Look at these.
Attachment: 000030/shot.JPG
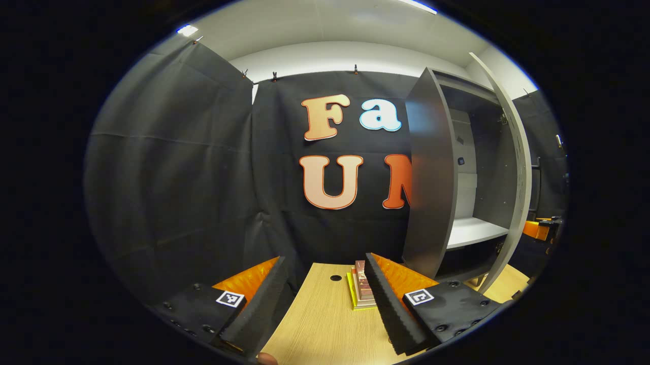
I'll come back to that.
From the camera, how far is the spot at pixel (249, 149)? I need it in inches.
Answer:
approximately 31.4 inches
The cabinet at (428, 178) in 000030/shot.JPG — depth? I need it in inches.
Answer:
approximately 18.5 inches
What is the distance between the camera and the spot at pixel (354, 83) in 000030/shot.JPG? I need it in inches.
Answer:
approximately 32.6 inches
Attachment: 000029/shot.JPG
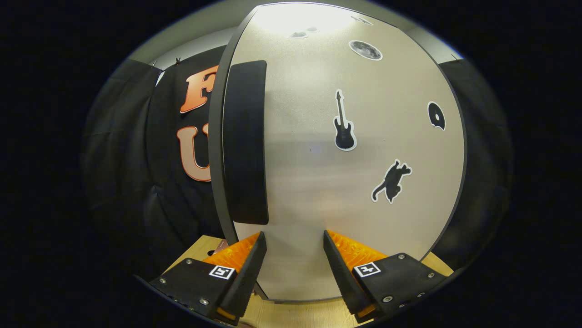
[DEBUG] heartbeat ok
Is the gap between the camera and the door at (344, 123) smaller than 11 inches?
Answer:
yes
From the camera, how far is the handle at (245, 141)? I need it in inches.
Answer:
approximately 5.2 inches
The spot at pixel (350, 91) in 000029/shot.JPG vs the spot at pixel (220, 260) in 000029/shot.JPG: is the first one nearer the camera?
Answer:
no
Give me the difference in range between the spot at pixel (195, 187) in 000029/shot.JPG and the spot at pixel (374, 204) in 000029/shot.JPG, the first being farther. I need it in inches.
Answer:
approximately 21.9 inches
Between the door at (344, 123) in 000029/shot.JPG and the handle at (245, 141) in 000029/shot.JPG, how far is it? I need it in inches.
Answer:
approximately 4.0 inches
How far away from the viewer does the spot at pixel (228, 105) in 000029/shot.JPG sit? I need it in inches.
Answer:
approximately 5.0 inches
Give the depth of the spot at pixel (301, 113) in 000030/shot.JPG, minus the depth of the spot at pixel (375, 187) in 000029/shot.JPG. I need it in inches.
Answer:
28.0 inches
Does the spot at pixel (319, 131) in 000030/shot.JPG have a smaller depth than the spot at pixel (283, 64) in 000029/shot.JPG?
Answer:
no
